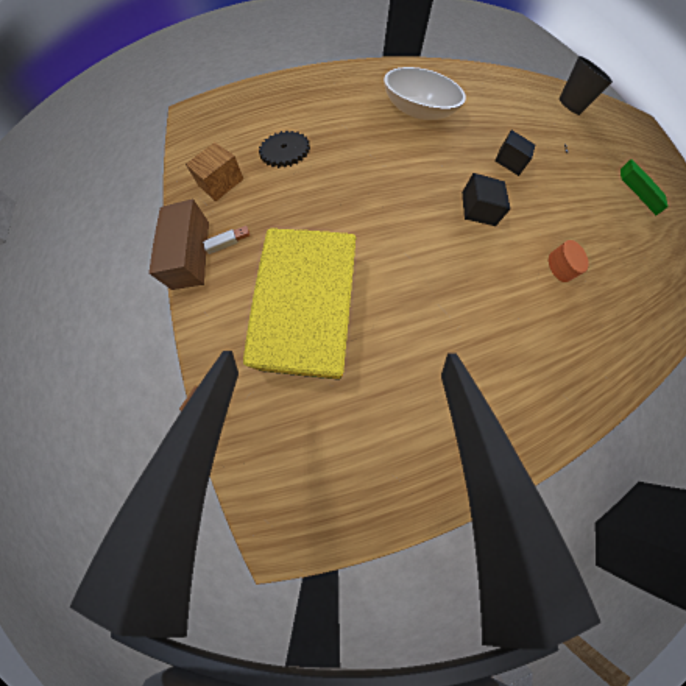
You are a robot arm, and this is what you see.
How far away from the viewer does the plug located at x=226, y=239 sit, in millimeters? Number only.
=> 225
What's the depth of the gear located at x=284, y=148 in this frame, in millimeters? Number only.
=> 249
From where this photo was taken, how far away is the sponge located at x=301, y=304, in millimeters? Number only.
=> 188
The cylinder located at x=568, y=261 is how far from the camera, in millimeters? Number only.
=> 212
